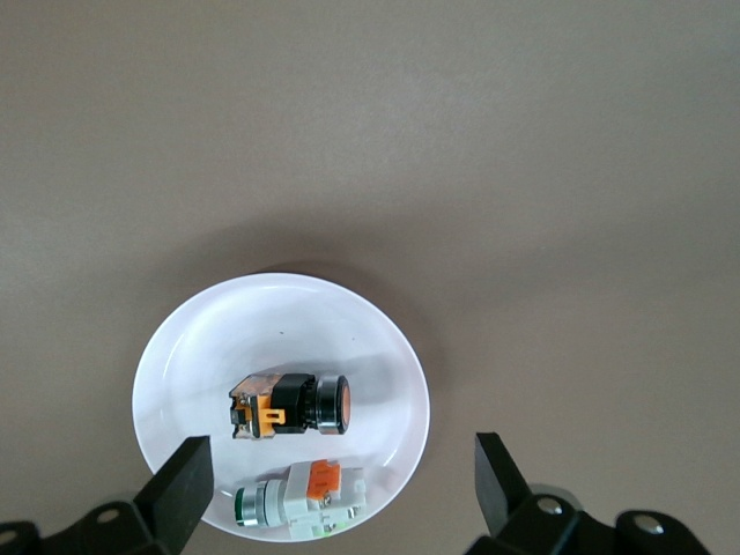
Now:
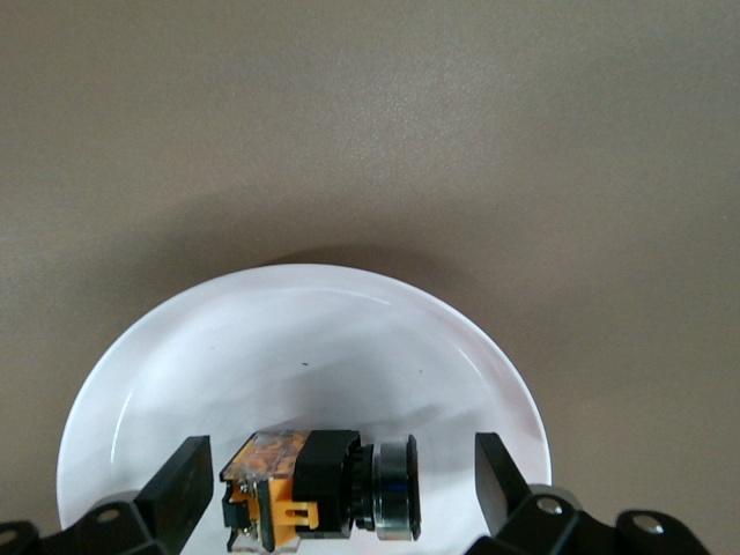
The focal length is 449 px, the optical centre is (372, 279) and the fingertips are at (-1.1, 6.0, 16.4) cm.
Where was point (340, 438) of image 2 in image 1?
[301, 377]
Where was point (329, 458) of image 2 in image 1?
[293, 386]
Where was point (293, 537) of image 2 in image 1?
[270, 429]
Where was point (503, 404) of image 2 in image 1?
[402, 361]
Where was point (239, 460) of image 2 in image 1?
[240, 387]
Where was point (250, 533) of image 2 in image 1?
[245, 428]
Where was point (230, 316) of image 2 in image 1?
[235, 302]
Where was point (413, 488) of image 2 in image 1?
[340, 405]
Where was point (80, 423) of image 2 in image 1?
[145, 365]
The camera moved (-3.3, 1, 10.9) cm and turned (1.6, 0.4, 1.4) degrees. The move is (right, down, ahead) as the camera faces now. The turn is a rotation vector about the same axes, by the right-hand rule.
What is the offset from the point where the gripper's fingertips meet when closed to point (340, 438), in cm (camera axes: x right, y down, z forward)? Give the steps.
In image 1: (301, 377)
Lens distortion: small
With the camera's turn undone = (301, 377) rotated by (-1.6, -0.4, -1.4) degrees = (300, 392)
Disparity in y = 392 - 438 = -46 px
Pixels from centre = 392 - 279 = 113 px
Depth = (focal length · move down - pixels from centre · move ahead) / disparity = (449 · 1 - 113 · 10.9) / (-46) = (449 - 1231.7) / (-46) = -782.7 / (-46) = 17.0 cm
Right of the camera = (x - centre x) · depth / focal length = (340 - 372) · 17.0 / 449 = -1.2 cm
Down from the camera = (y - centre y) · depth / focal length = (438 - 279) · 17.0 / 449 = 6.0 cm
From the fingertips = (right, down, depth) - fingertips = (-1.2, 6.0, 17.0) - (-1.1, 6.0, 16.4) = (-0.1, 0.0, 0.6) cm
Between the fingers? maybe
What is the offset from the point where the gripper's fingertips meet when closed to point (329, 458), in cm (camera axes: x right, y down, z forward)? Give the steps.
In image 1: (293, 386)
Lens distortion: small
With the camera's turn undone = (293, 386) rotated by (-1.6, -0.4, -1.4) degrees = (292, 401)
Disparity in y = 401 - 458 = -57 px
Pixels from centre = 401 - 279 = 122 px
Depth = (focal length · move down - pixels from centre · move ahead) / disparity = (449 · 1 - 122 · 10.9) / (-57) = (449 - 1329.8) / (-57) = -880.8 / (-57) = 15.5 cm
Right of the camera = (x - centre x) · depth / focal length = (329 - 372) · 15.5 / 449 = -1.5 cm
Down from the camera = (y - centre y) · depth / focal length = (458 - 279) · 15.5 / 449 = 6.2 cm
From the fingertips = (right, down, depth) - fingertips = (-1.5, 6.2, 15.5) - (-1.1, 6.0, 16.4) = (-0.4, 0.2, -0.9) cm
Between the fingers? yes
